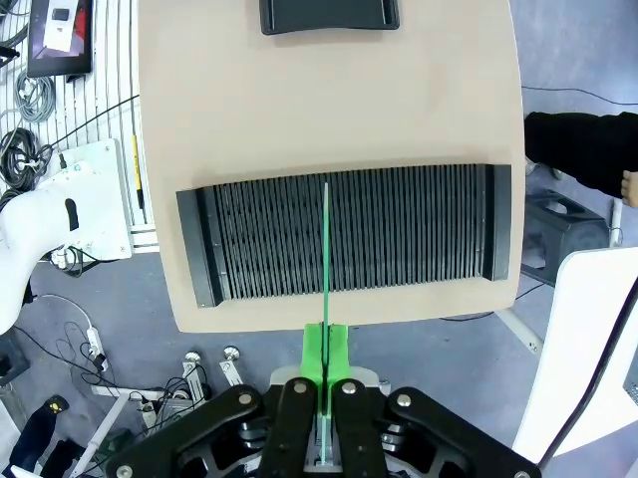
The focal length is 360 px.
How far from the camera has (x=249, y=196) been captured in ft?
1.633

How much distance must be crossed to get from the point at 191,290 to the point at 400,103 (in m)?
0.438

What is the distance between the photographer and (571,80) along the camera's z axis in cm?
121.9

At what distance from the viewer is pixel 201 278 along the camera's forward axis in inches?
19.85

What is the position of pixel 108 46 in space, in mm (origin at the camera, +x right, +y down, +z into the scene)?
(-435, -420, 560)

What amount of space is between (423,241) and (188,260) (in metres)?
0.345

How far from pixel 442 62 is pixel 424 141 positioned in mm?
129

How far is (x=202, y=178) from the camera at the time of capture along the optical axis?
0.511 meters

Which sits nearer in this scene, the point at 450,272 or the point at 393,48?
the point at 393,48

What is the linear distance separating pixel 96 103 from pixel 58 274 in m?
1.372

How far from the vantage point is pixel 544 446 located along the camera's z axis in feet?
2.291

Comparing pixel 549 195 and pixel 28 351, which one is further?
pixel 28 351

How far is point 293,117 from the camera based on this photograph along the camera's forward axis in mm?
487

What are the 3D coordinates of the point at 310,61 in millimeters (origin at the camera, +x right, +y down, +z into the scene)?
(-11, -270, 463)

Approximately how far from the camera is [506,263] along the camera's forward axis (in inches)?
19.61

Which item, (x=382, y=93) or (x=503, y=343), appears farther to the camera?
(x=503, y=343)

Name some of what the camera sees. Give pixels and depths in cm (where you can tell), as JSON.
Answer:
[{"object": "long black ribbed rack", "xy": [419, 234], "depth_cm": 51.1}, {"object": "thin green rectangular circuit board", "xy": [326, 234]}]

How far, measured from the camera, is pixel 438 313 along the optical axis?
1.873ft
